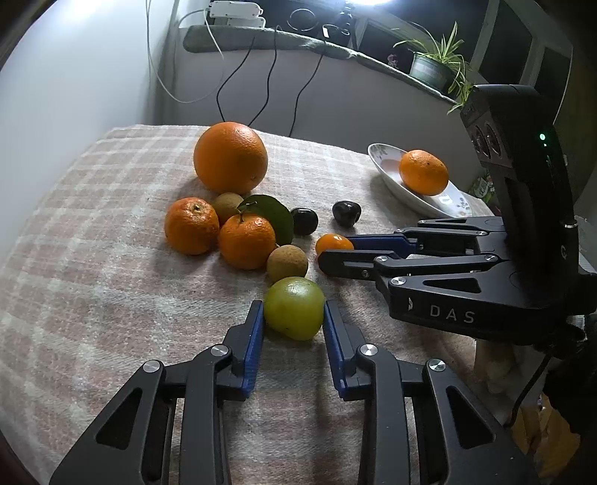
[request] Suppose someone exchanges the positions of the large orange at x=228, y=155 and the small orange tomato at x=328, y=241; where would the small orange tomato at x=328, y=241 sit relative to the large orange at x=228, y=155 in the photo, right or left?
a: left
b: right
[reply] a: left
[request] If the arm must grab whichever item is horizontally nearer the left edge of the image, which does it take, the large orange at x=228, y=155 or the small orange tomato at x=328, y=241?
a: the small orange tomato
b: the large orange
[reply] b: the large orange
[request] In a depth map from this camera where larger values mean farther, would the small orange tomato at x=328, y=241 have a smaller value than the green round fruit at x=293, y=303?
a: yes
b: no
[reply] b: no
